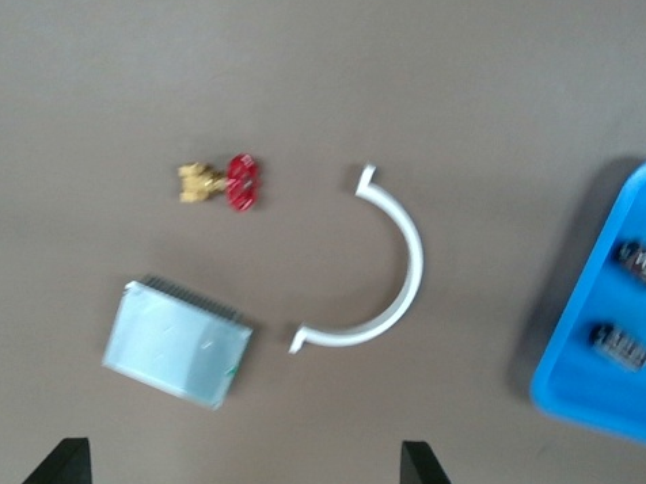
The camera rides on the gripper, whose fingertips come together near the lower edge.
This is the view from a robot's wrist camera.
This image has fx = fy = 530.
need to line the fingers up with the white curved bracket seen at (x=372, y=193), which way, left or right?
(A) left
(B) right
B

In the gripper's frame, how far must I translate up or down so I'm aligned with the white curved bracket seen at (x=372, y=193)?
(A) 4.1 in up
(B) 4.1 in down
A

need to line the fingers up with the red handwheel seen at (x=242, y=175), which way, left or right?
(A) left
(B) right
A

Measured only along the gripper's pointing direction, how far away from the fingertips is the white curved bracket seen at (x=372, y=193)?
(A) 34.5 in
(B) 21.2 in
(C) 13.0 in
C

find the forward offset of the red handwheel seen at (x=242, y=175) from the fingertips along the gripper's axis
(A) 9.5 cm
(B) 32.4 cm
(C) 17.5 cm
B

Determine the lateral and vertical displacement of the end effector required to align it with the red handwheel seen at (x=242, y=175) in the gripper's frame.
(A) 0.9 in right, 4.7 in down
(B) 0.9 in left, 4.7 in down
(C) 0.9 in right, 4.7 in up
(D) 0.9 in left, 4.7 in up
D

